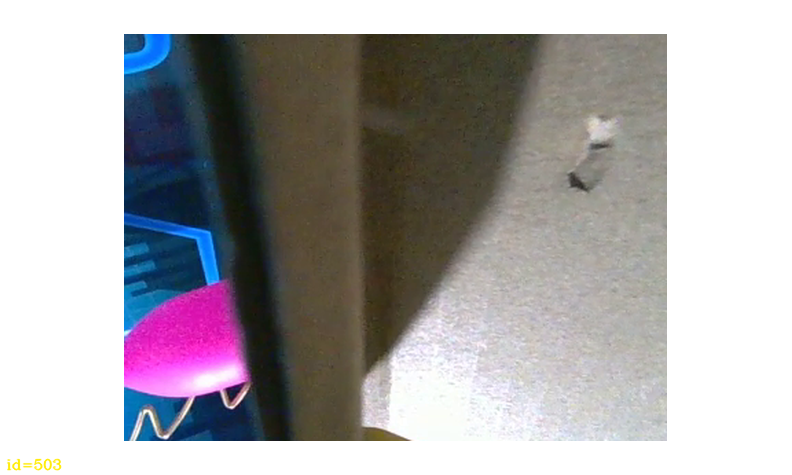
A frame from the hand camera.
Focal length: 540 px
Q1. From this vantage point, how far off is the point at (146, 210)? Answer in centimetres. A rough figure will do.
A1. 52

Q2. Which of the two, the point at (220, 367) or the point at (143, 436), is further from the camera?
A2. point at (143, 436)

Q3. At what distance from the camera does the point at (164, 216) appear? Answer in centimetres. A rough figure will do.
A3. 54

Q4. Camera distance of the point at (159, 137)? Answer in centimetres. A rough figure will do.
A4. 44

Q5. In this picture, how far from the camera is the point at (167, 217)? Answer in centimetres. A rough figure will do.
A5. 54

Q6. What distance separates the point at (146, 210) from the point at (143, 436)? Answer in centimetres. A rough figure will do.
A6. 42

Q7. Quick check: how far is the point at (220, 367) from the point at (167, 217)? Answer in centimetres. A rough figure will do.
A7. 23

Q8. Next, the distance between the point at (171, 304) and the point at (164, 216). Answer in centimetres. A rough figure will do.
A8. 19

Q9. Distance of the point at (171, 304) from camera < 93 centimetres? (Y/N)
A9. Y.

